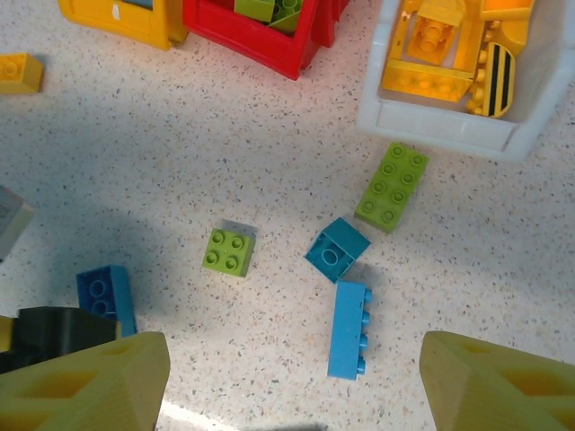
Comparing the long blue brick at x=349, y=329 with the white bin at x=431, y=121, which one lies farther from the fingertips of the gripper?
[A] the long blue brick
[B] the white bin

B

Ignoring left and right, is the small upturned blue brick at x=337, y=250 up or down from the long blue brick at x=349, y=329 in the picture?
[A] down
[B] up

B

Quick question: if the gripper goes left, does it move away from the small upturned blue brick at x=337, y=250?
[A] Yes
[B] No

A

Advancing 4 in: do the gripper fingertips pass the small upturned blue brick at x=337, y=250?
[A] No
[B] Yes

A

